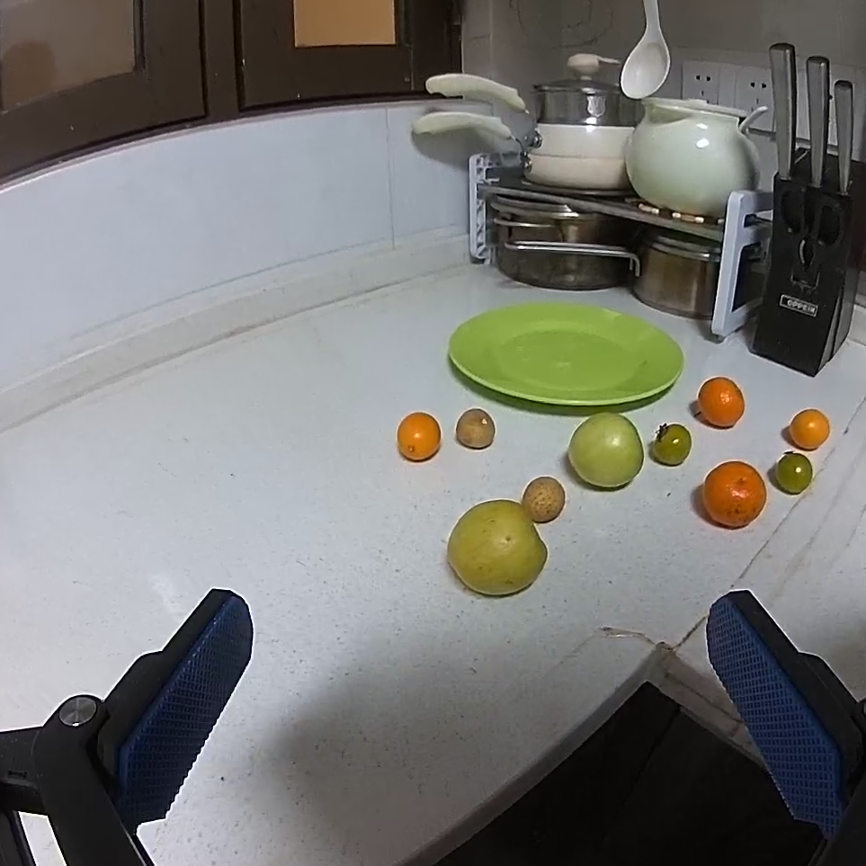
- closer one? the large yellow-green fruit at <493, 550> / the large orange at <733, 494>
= large yellow-green fruit
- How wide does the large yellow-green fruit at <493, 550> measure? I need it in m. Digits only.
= 0.047
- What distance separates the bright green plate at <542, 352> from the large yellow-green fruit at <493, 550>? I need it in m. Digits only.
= 0.304
